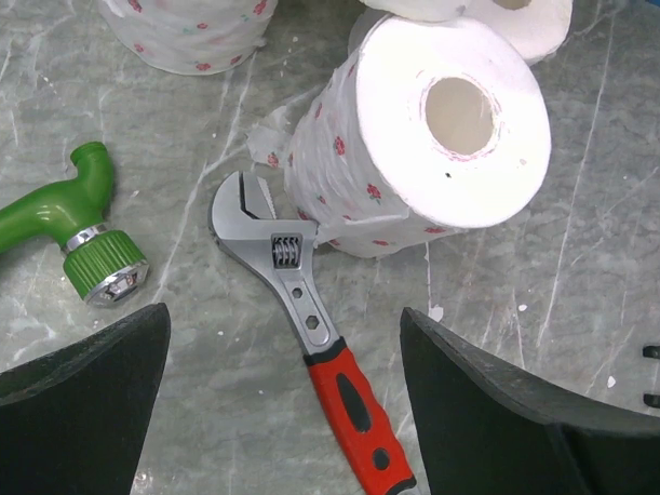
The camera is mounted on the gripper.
Input: If your gaze crosses the photo side to side and lands on the green pipe fitting @ (59, 211) later than the red-handled wrench @ (267, 242), which edge is it heading toward, right or left?
A) right
B) left
Output: B) left
Input: If the red-handled wrench @ (267, 242) were knocked directly away from the green pipe fitting @ (59, 211), would it slide toward the left or right edge of the picture?
A) right
B) left
Output: A) right
